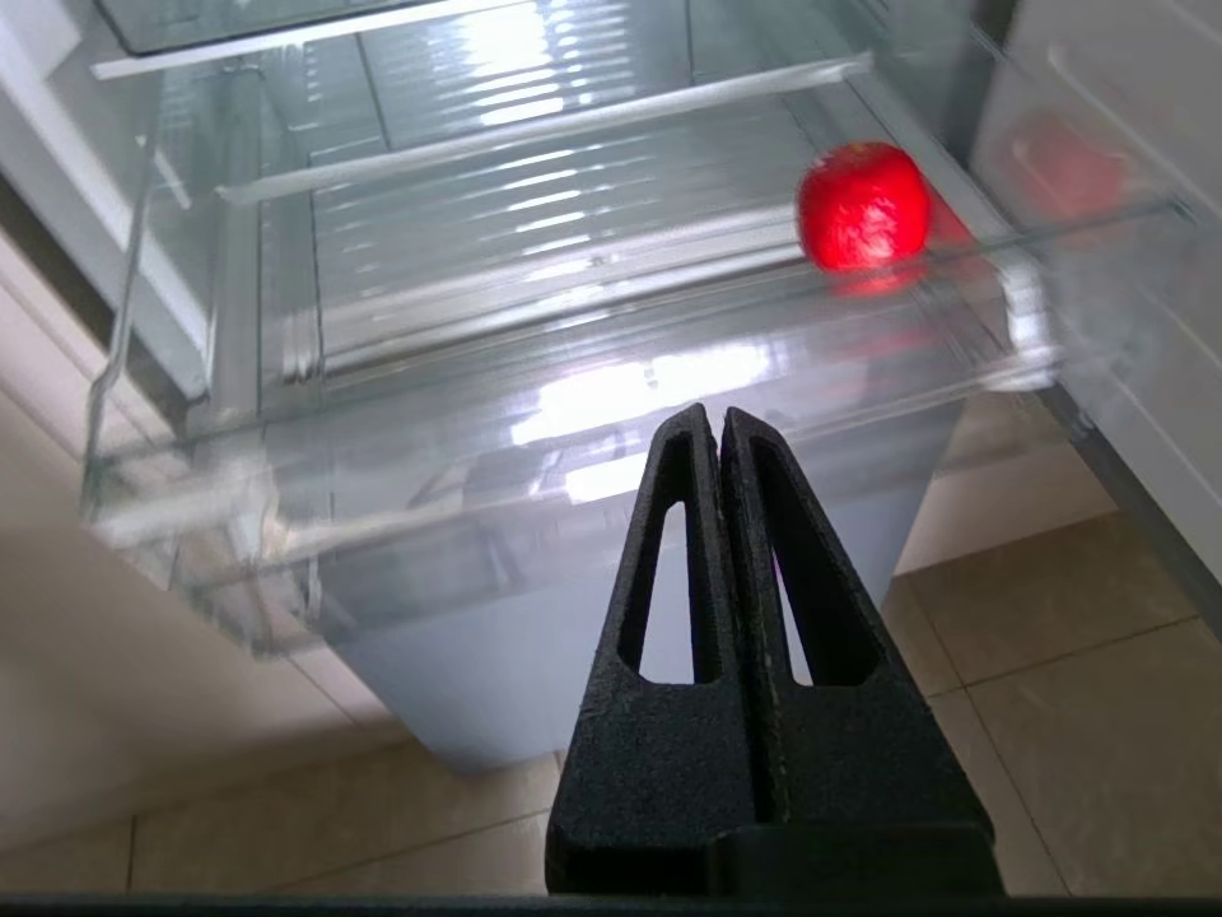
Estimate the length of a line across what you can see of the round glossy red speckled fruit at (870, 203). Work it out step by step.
Actual span ≈ 7.9 cm
Edge pixels: (797, 217), (928, 193)
Apparent span = sqrt((928 - 797)^2 + (217 - 193)^2) = 133 px
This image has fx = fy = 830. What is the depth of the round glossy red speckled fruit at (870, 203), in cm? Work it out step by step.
Depth = focal length * actual span / apparent span = 830 * 7.9 / 133 = 49.3 cm
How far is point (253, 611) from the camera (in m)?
0.405
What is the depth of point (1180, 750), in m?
1.183
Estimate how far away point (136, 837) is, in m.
1.199
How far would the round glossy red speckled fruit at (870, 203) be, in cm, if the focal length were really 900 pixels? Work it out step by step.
Depth = focal length * actual span / apparent span = 900 * 7.9 / 133 = 53.5 cm
